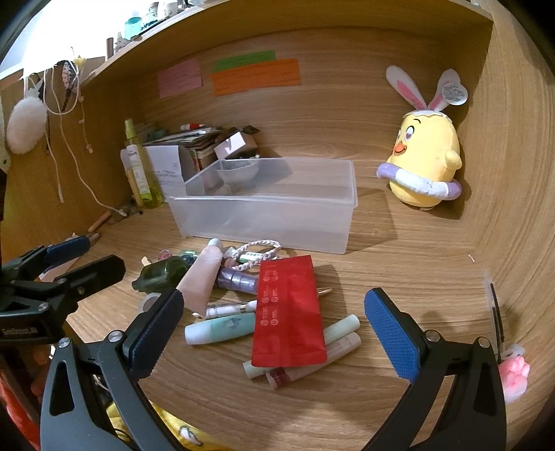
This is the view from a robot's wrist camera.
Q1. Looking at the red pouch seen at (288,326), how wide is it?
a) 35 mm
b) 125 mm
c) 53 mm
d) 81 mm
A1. c) 53 mm

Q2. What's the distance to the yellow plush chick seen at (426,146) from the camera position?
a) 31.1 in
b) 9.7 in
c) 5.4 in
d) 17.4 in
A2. b) 9.7 in

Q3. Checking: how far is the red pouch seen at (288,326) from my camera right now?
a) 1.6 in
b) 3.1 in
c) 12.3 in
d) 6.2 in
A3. d) 6.2 in

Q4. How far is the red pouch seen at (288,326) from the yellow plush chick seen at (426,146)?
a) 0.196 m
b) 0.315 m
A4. b) 0.315 m

